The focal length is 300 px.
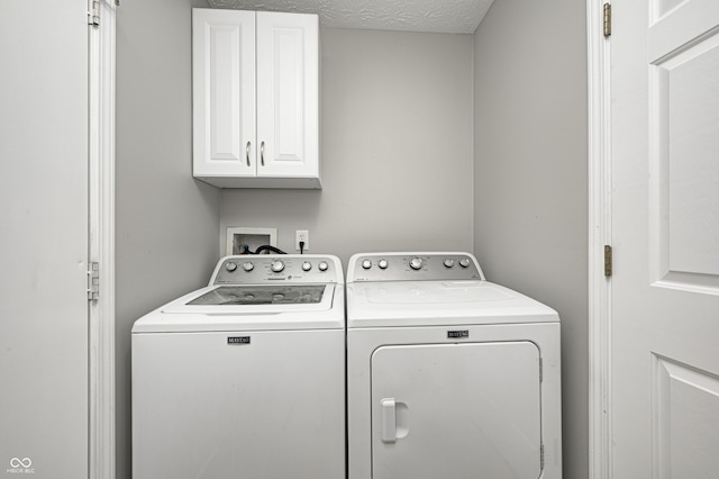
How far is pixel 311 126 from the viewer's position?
1510 mm

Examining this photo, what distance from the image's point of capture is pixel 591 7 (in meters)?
0.96

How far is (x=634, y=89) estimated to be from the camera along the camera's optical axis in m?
0.86

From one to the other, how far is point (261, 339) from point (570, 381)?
3.65 feet

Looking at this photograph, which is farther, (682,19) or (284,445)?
(284,445)

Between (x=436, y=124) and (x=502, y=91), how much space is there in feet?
1.46

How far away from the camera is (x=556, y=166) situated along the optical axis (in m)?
1.15

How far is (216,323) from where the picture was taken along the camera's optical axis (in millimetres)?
968

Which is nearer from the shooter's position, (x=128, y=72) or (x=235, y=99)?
(x=128, y=72)

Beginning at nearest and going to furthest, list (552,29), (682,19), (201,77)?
(682,19), (552,29), (201,77)

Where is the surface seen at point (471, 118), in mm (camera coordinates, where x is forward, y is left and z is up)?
(1942, -724, 783)

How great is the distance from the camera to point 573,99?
3.48 ft

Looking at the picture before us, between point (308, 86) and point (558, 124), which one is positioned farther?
point (308, 86)

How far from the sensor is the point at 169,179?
50.3 inches

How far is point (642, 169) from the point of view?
0.83 m

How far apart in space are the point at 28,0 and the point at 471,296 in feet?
5.51

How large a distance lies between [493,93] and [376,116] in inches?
26.7

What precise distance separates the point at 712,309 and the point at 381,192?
147 cm

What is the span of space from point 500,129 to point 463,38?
2.62ft

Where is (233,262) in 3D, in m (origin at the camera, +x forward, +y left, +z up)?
(1.68, 0.71, -0.13)

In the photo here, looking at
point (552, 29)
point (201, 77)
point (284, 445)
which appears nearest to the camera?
point (284, 445)

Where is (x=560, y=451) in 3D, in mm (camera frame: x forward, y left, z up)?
(1014, -678, -716)

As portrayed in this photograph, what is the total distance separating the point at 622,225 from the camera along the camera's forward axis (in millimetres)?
892
